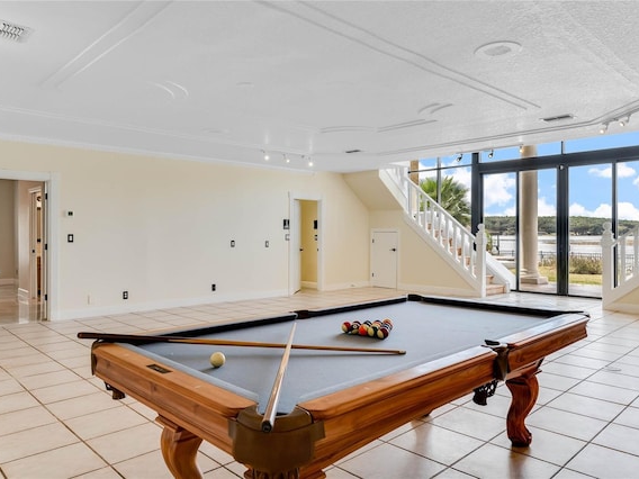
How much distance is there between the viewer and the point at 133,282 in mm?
7375

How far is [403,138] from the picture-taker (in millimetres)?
6662

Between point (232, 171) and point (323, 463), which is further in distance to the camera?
point (232, 171)

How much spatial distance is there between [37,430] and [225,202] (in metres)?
5.83

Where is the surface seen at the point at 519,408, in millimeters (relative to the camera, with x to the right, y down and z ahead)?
(1221, 1035, 2732)

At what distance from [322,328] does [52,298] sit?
18.1 ft

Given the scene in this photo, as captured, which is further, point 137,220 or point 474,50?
point 137,220

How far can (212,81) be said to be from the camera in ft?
13.5

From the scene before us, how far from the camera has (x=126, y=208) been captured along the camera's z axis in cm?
729

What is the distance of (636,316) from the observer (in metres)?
6.98

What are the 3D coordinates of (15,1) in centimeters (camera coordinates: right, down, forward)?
(-178, -139, 266)

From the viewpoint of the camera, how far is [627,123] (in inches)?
220

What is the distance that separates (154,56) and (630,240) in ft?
26.7

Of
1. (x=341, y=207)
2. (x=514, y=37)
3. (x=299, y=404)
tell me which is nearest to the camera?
(x=299, y=404)

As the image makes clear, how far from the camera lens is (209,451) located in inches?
107

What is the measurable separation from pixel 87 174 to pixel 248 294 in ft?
11.5

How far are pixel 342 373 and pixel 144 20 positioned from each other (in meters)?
2.55

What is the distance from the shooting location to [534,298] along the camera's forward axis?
8.54 m

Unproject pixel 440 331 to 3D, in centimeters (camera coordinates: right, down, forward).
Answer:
(71, 54, 264)

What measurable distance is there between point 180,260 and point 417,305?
5.37 metres

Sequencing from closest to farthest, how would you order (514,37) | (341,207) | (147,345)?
1. (147,345)
2. (514,37)
3. (341,207)

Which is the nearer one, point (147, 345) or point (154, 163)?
point (147, 345)

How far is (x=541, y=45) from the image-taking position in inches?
131
